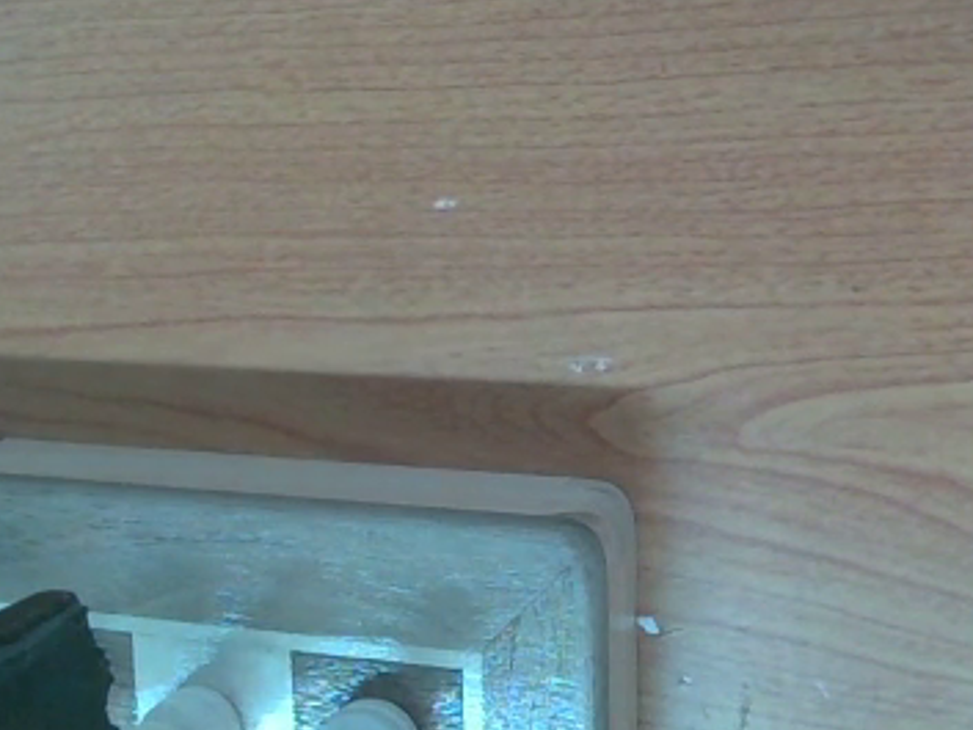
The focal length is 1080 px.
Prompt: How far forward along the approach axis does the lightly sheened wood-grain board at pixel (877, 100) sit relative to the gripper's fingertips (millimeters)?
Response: roughly 99 mm

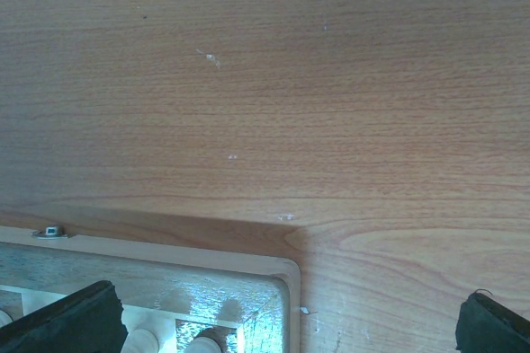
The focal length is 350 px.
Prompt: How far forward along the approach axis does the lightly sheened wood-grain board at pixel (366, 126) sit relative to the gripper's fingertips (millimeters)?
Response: roughly 77 mm

